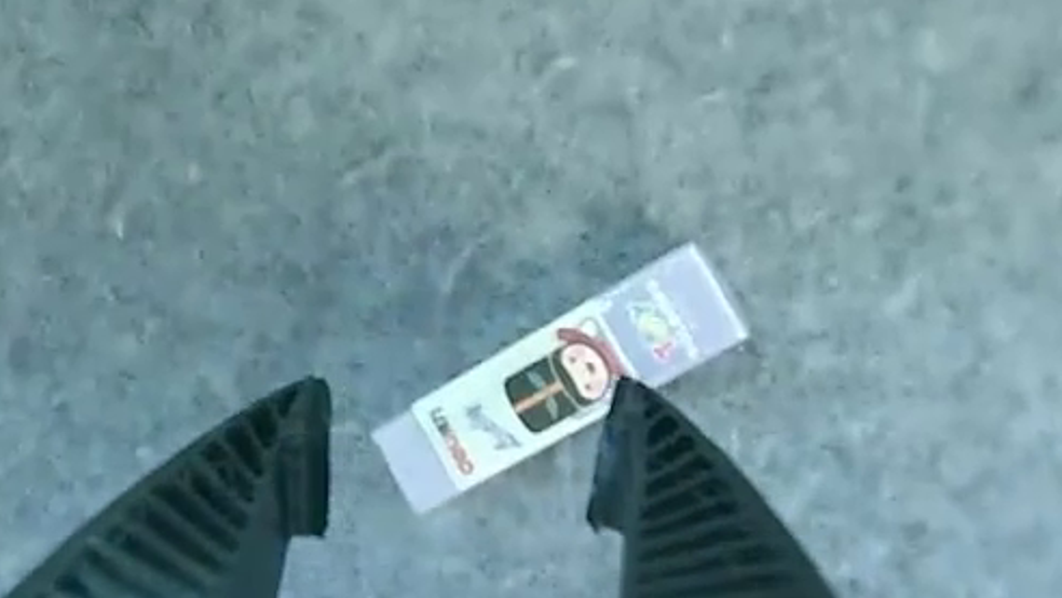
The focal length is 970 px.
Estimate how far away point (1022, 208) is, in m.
0.14
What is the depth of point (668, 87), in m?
0.15
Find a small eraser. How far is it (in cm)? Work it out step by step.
Pixel: (668, 320)
Edge pixels: (390, 469), (724, 287)
Size in pixels = sqrt((724 - 390)^2 + (469 - 287)^2) = 380 px
Physical size: about 5.9 cm
Distance = focal length * physical size / size in pixels = 970 * 5.9 / 380 = 15.1 cm
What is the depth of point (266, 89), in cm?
17.3
